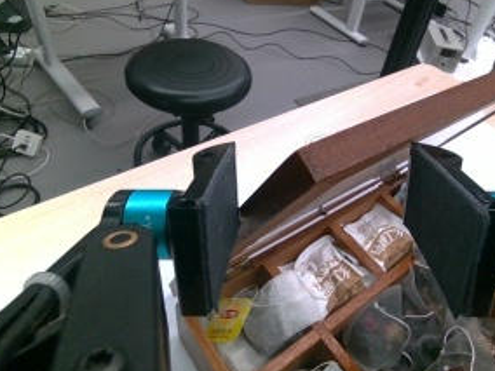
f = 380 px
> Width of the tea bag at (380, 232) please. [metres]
0.043 m.
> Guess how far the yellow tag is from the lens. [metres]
0.236 m.
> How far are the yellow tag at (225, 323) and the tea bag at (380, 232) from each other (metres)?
0.139 m.
